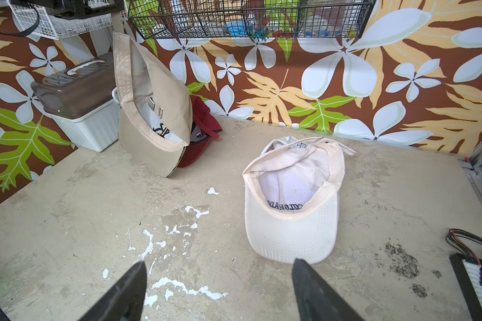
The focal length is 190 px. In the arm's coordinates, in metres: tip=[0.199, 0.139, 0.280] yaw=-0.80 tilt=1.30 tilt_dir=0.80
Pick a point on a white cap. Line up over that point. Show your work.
White cap: pixel (294, 177)
Spot straight below the gripper: below the picture
Offset right in the picture ≈ 0.158 m
Offset up in the picture ≈ 0.289 m
Picture right, in the arm's axes = (cos(yaw), sin(yaw)) = (cos(-0.80), sin(-0.80)) = (0.697, -0.717)
Picture up, in the arm's axes = (-sin(yaw), cos(yaw)) = (0.717, 0.697)
Move = offset right * picture right + offset up * picture up = 0.158 * (0.697, -0.717) + 0.289 * (0.717, 0.697) = (0.317, 0.088) m
Target = tip + move = (0.199, 0.139) + (0.317, 0.088) = (0.516, 0.227) m
Length of the move = sqrt(0.317^2 + 0.088^2) = 0.329 m
Lined up to begin with (within 0.02 m)? 0.329 >= 0.02, so no
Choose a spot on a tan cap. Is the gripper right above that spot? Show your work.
Tan cap: pixel (148, 84)
Spot straight below the gripper: below the picture
Offset right in the picture ≈ -0.157 m
Offset up in the picture ≈ 0.364 m
Picture right, in the arm's axes = (cos(yaw), sin(yaw)) = (cos(-0.80), sin(-0.80)) = (0.697, -0.717)
Picture up, in the arm's axes = (-sin(yaw), cos(yaw)) = (0.717, 0.697)
Move = offset right * picture right + offset up * picture up = -0.157 * (0.697, -0.717) + 0.364 * (0.717, 0.697) = (0.152, 0.366) m
Target = tip + move = (0.199, 0.139) + (0.152, 0.366) = (0.351, 0.505) m
Length of the move = sqrt(0.152^2 + 0.366^2) = 0.396 m
Lined up (within 0.02 m)? 0.396 >= 0.02, so no
